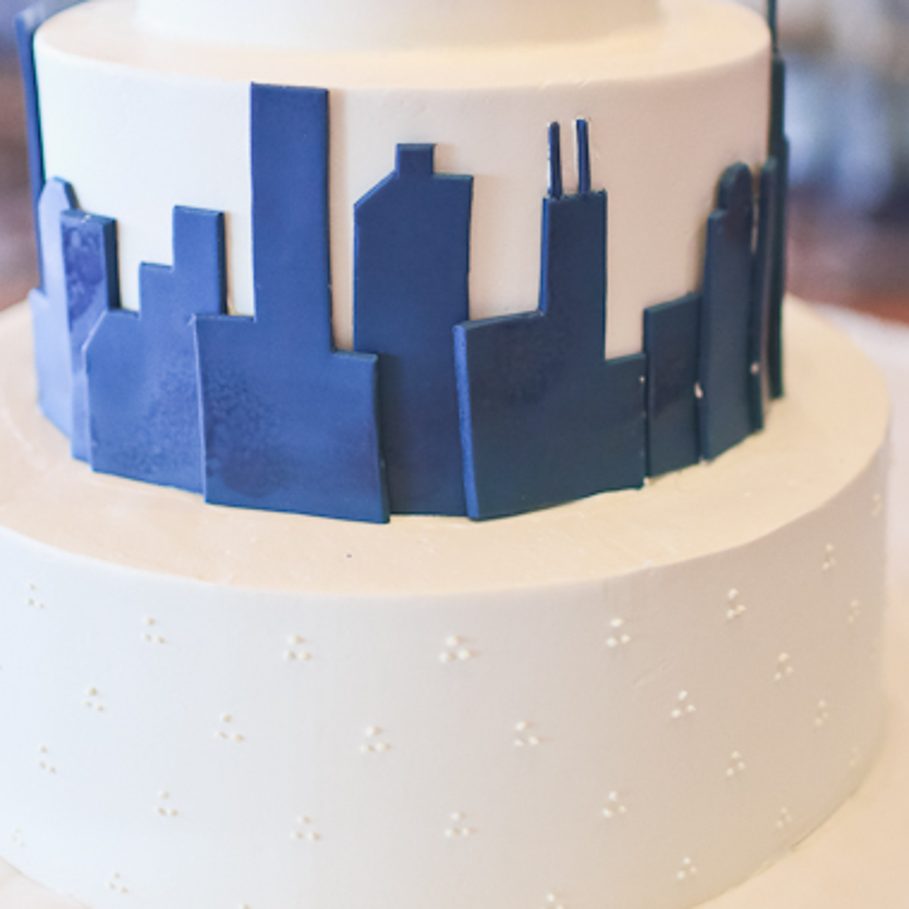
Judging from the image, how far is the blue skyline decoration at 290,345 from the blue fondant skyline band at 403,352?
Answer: They're about 3.2 cm apart.
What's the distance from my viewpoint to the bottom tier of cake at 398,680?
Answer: Looks like 66.0 cm.
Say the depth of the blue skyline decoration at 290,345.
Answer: About 68.7 cm from the camera.
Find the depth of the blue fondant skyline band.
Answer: About 68.7 cm.
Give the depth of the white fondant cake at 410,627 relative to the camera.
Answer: Close to 65.6 cm.
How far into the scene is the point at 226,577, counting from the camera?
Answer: Depth: 66.2 cm.
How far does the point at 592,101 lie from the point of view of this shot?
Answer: 69.1 cm.
